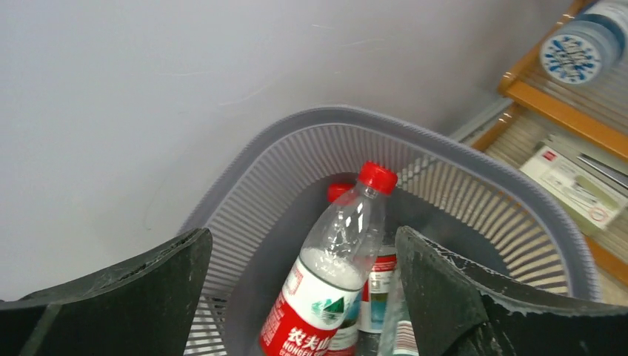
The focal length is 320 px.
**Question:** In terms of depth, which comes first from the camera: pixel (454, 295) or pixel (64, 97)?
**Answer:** Pixel (454, 295).

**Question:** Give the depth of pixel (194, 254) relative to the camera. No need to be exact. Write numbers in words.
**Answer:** Thirteen centimetres.

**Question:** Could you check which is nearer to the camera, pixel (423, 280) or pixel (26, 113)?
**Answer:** Pixel (423, 280).

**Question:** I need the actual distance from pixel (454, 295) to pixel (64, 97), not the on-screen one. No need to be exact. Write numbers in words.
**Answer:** Twenty-four centimetres.

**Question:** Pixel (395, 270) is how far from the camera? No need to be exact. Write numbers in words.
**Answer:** Thirty-five centimetres.

